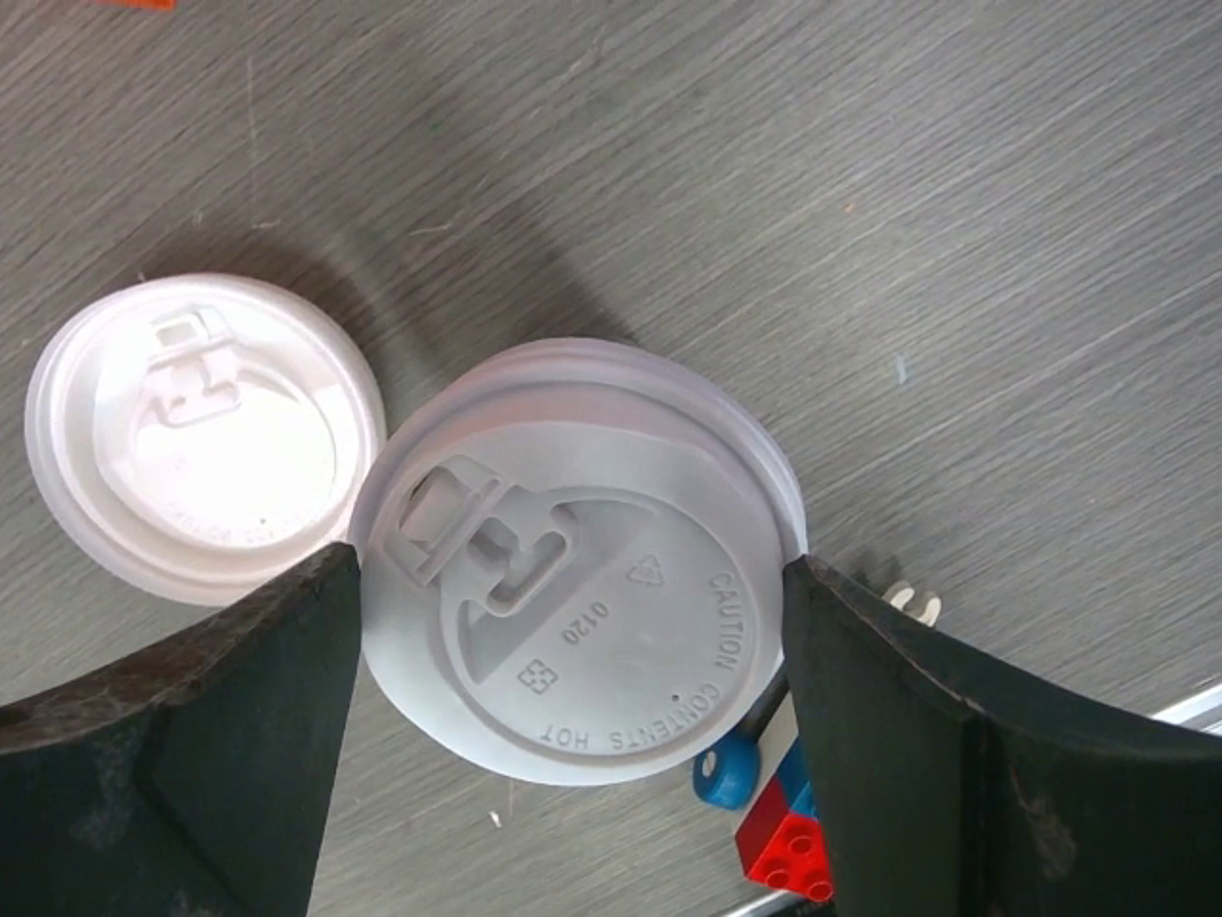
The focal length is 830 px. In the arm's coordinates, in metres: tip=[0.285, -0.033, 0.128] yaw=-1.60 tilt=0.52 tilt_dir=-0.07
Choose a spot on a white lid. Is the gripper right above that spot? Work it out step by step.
White lid: pixel (203, 396)
Spot straight below the gripper: (572, 569)
Offset right in the picture ≈ -0.097 m
Offset up in the picture ≈ 0.012 m
Picture right, in the arm's axes = (cos(yaw), sin(yaw)) = (cos(-1.60), sin(-1.60)) = (-0.029, -1.000)
Picture up, in the arm's axes = (-sin(yaw), cos(yaw)) = (1.000, -0.029)
Move = offset right × picture right + offset up × picture up = -0.097 × (-0.029, -1.000) + 0.012 × (1.000, -0.029) = (0.015, 0.097) m
New position = tip + move = (0.285, -0.033) + (0.015, 0.097) = (0.300, 0.064) m
Distance to move = √(0.015² + 0.097²) = 0.098 m
Lined up (within 0.02 m)? 0.098 ≥ 0.02, so no
